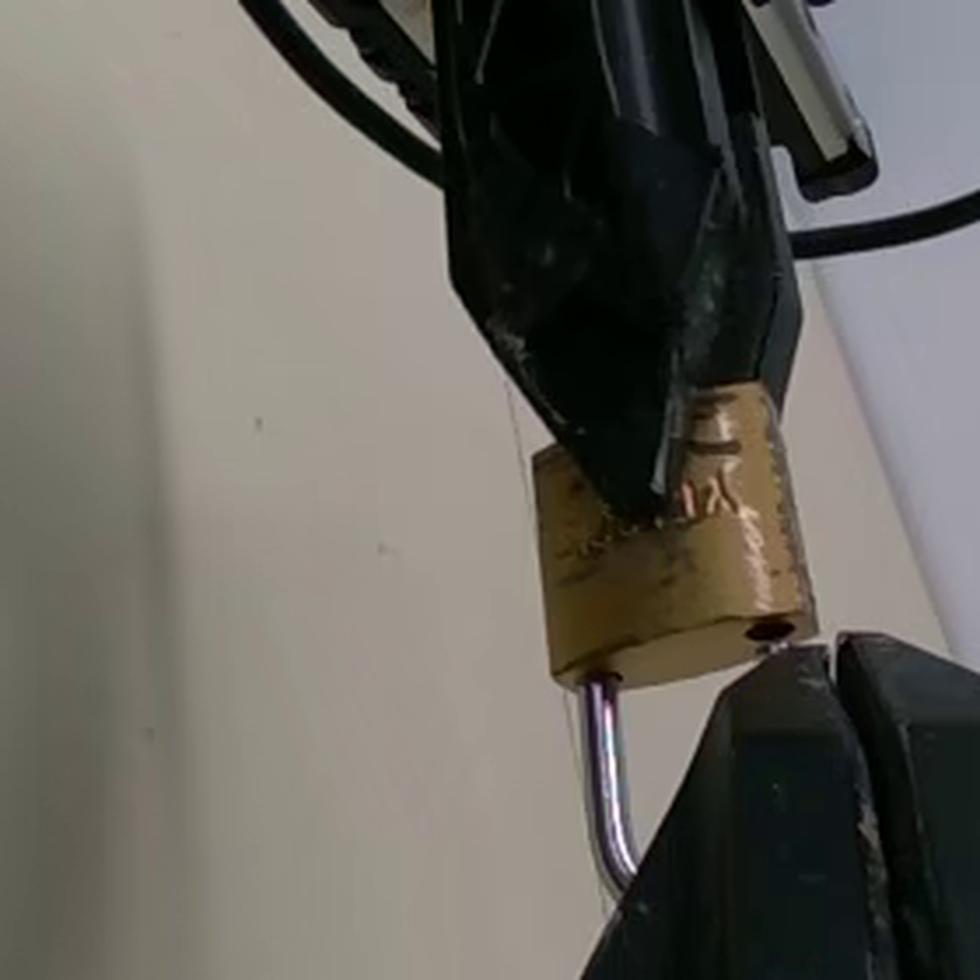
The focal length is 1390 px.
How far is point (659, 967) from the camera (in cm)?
6.9
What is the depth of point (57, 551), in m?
0.24
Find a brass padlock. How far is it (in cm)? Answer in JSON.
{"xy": [680, 596], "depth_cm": 12.1}
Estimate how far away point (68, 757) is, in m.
0.23
